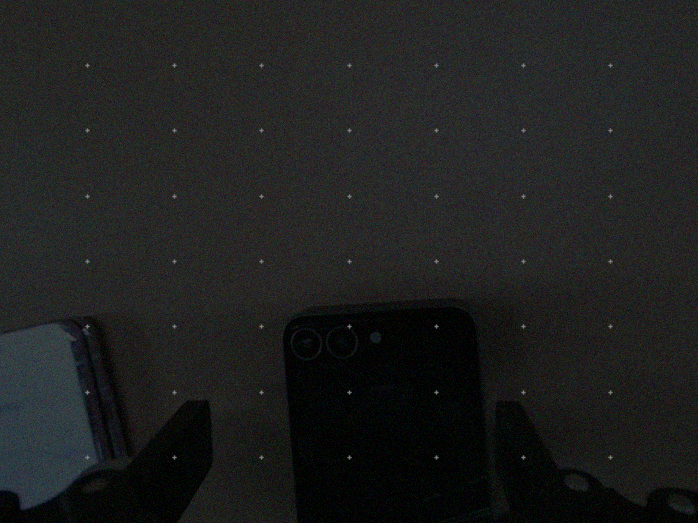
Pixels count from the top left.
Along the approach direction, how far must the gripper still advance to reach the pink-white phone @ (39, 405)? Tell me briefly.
Around 21 millimeters forward.

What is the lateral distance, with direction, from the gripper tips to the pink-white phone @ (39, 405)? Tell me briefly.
Close to 124 millimeters left.

